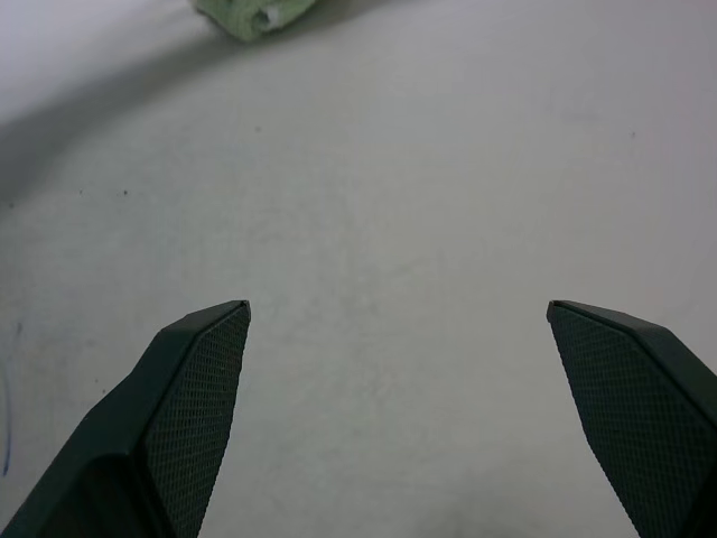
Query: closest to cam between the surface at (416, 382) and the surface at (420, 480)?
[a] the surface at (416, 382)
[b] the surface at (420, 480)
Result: [b] the surface at (420, 480)
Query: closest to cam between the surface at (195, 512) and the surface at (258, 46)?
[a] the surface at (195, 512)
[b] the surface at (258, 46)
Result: [a] the surface at (195, 512)
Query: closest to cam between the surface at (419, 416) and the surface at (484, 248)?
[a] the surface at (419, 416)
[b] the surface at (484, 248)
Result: [a] the surface at (419, 416)
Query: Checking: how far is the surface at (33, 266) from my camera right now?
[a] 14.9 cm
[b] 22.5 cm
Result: [b] 22.5 cm
